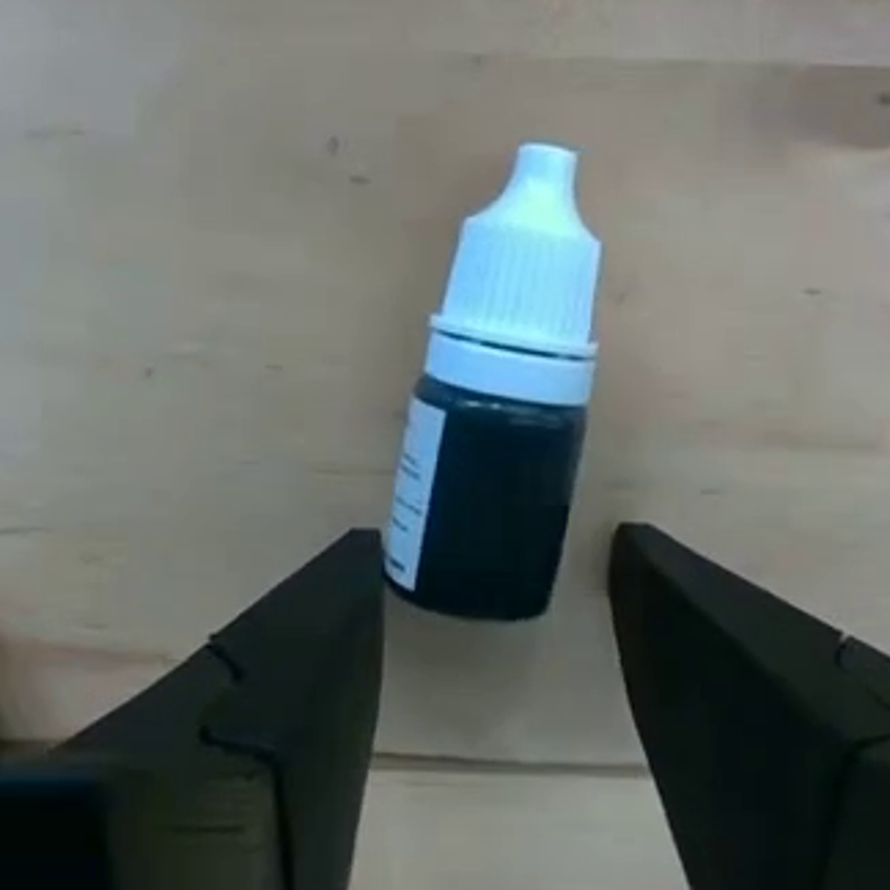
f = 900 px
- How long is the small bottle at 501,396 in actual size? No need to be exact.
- 5 cm
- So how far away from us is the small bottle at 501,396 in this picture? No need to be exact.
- 9 cm
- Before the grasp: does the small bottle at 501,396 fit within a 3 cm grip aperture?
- yep
